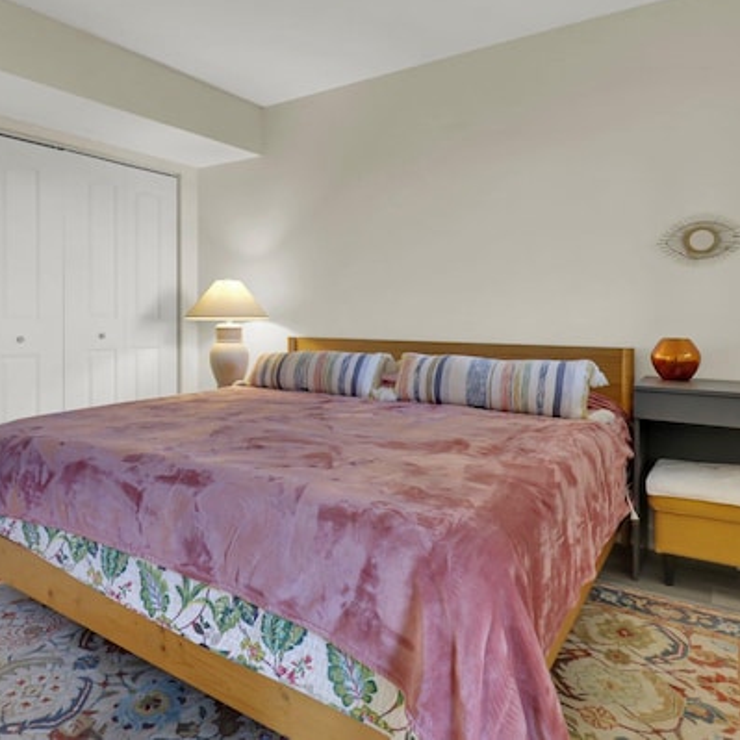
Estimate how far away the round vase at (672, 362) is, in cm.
262.8
